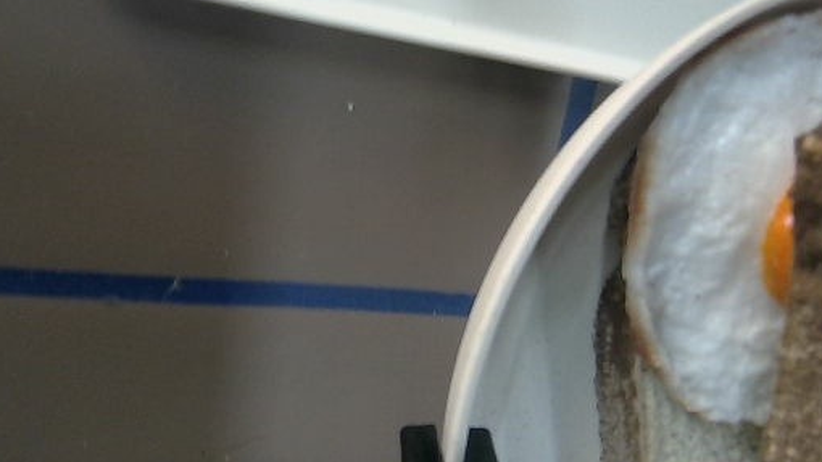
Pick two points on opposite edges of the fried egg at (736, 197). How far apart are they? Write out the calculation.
Physical size ≈ 8.3 cm
Edge pixels: (664, 382), (808, 13)
Size in the image = √((808 − 664)² + (382 − 13)²) = 396 px
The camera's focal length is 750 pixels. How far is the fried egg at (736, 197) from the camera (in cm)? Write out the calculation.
Depth = focal length × physical size / size in the image = 750 × 8.3 / 396 = 15.7 cm
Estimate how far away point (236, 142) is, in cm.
25.6
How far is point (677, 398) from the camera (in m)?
0.165
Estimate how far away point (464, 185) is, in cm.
28.1
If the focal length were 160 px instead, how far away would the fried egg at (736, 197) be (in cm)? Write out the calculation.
Depth = focal length × physical size / size in the image = 160 × 8.3 / 396 = 3.4 cm
